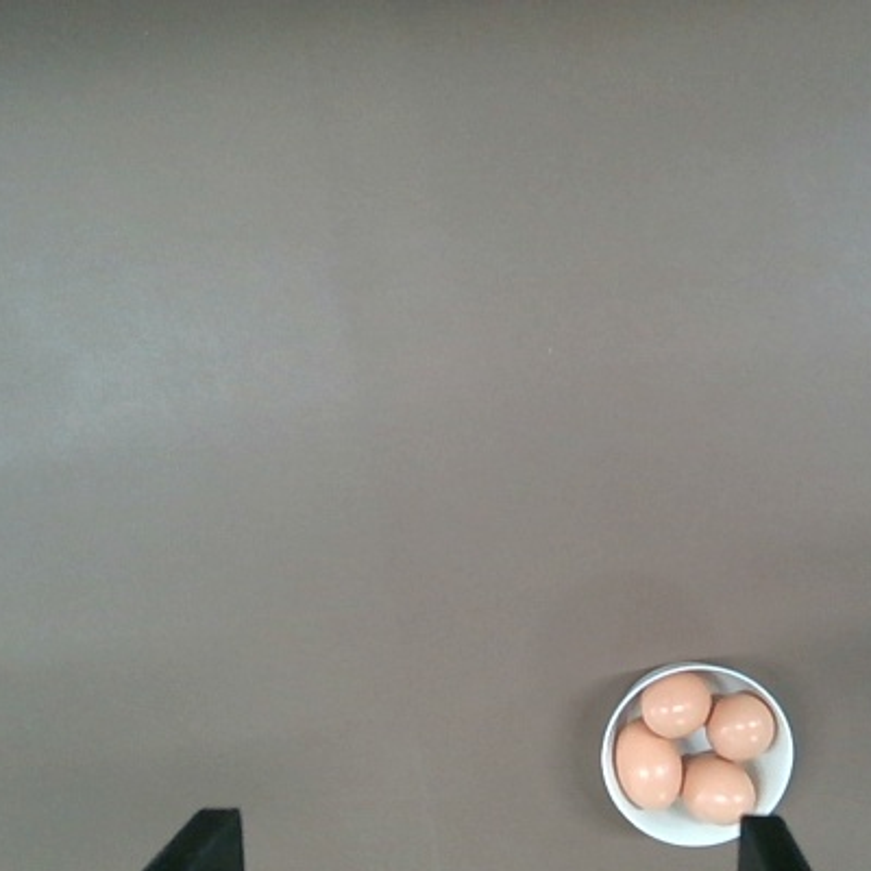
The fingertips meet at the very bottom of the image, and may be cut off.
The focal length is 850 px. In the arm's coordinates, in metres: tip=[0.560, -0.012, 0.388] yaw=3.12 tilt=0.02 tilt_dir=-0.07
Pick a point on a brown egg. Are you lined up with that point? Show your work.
Brown egg: pixel (719, 793)
Spot straight below the gripper: (542, 550)
Gap right in the picture ≈ 0.107 m
Gap up in the picture ≈ -0.145 m
Picture right, in the arm's axes = (cos(yaw), sin(yaw)) = (cos(3.12), sin(3.12)) = (-1.000, 0.022)
Picture up, in the arm's axes = (-sin(yaw), cos(yaw)) = (-0.022, -1.000)
Move = gap right × picture right + gap up × picture up = 0.107 × (-1.000, 0.022) + (-0.145) × (-0.022, -1.000) = (-0.104, 0.147) m
Target = tip + move = (0.560, -0.012) + (-0.104, 0.147) = (0.456, 0.135) m
Distance to move = √((-0.104)² + 0.147²) = 0.180 m
Lined up (within 0.02 m)? 0.180 ≥ 0.02, so no
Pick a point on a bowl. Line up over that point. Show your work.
Bowl: pixel (671, 826)
Spot straight below the gripper: (542, 550)
Gap right in the picture ≈ 0.080 m
Gap up in the picture ≈ -0.172 m
Picture right, in the arm's axes = (cos(yaw), sin(yaw)) = (cos(3.12), sin(3.12)) = (-1.000, 0.022)
Picture up, in the arm's axes = (-sin(yaw), cos(yaw)) = (-0.022, -1.000)
Move = gap right × picture right + gap up × picture up = 0.080 × (-1.000, 0.022) + (-0.172) × (-0.022, -1.000) = (-0.076, 0.174) m
Target = tip + move = (0.560, -0.012) + (-0.076, 0.174) = (0.484, 0.162) m
Distance to move = √((-0.076)² + 0.174²) = 0.190 m
Lined up already (within 0.02 m)? 0.190 ≥ 0.02, so no
